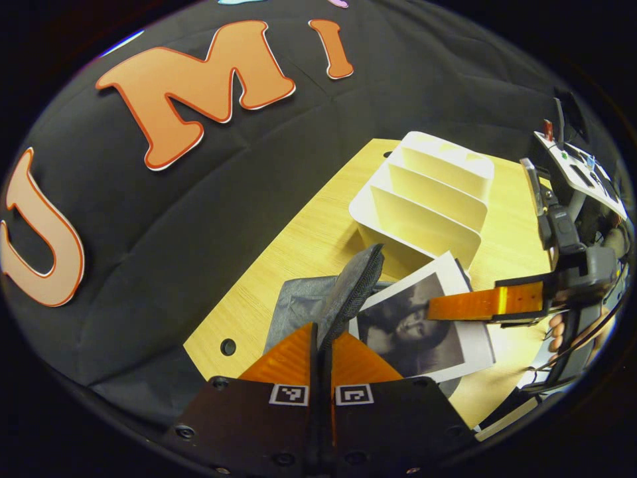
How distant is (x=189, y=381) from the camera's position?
42.6cm

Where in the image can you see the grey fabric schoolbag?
(355,279)

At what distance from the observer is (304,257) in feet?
1.862

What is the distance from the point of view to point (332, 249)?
1.812 feet

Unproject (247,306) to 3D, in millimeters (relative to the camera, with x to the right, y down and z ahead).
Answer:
(-194, 208, 527)

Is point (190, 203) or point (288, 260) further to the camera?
point (288, 260)

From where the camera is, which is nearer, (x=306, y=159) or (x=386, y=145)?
(x=306, y=159)

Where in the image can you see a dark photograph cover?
[415, 325]

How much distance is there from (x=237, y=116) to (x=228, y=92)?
0.218 feet

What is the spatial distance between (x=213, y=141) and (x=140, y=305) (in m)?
0.441

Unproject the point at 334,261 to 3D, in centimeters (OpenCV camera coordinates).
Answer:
(4.0, 6.6, 53.1)

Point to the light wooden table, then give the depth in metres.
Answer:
(302, 232), 0.622 metres

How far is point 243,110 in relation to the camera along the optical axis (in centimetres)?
34.3

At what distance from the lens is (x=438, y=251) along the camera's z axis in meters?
0.414

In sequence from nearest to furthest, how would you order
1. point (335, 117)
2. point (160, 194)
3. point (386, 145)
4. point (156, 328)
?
point (160, 194) → point (156, 328) → point (335, 117) → point (386, 145)

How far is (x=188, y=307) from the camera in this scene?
468mm

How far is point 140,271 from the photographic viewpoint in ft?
1.048

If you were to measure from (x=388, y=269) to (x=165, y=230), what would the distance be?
0.477 meters

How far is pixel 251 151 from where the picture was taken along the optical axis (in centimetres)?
41.9

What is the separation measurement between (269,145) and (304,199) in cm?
25.0
